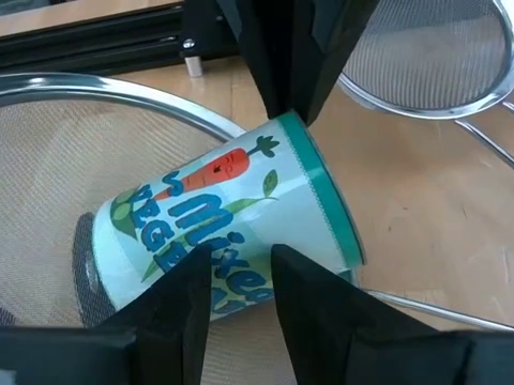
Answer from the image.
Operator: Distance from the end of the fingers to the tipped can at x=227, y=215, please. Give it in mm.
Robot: 14 mm
